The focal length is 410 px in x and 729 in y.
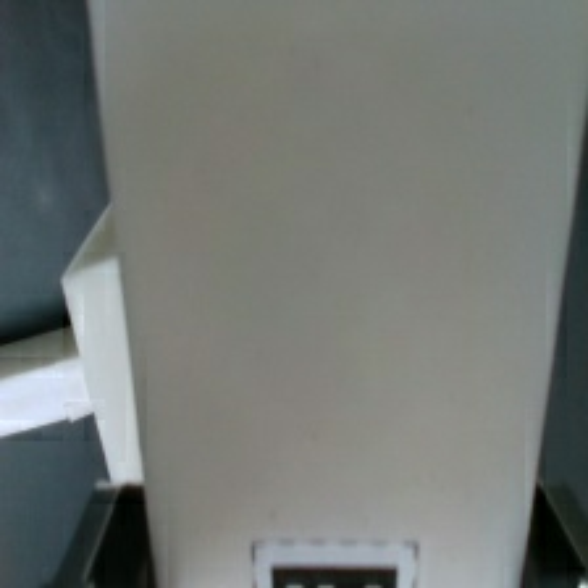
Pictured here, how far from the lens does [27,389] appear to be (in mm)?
250

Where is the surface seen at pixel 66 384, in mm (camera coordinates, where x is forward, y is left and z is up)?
(247, 137, -32)

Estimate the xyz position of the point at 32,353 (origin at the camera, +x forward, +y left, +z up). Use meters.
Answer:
(0.253, 0.162, -0.022)

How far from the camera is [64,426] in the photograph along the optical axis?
27.3 cm

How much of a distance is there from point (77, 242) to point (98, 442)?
0.256 feet

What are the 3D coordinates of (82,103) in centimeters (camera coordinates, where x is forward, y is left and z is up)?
(23.0, 11.9, 5.8)

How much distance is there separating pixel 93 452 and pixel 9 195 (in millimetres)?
104

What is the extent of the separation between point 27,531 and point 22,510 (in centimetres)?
1.1

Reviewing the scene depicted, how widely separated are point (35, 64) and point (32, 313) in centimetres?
8.6

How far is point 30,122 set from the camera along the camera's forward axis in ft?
0.757

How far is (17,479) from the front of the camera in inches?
11.04

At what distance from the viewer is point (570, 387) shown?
0.917 ft

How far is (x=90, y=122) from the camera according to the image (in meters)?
0.232

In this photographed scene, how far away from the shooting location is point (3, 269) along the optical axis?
0.249m

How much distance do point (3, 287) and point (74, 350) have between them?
0.052 meters

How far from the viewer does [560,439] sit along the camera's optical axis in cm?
28.8

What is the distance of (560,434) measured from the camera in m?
0.287
